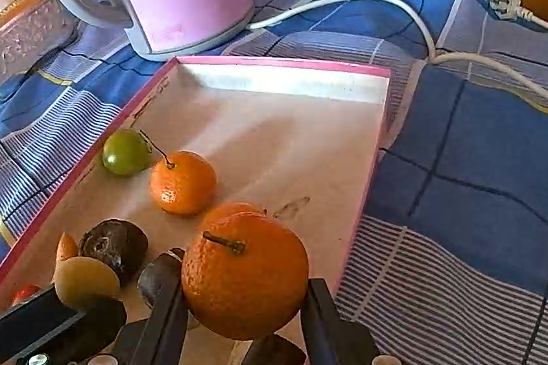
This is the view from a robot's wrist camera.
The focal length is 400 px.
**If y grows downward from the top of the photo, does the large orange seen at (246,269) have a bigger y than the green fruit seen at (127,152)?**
yes

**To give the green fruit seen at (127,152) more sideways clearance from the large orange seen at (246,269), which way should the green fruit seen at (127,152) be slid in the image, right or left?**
left

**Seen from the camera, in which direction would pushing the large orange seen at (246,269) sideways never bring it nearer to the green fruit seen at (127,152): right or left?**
right

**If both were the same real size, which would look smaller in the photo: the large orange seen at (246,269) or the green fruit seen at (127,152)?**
the green fruit

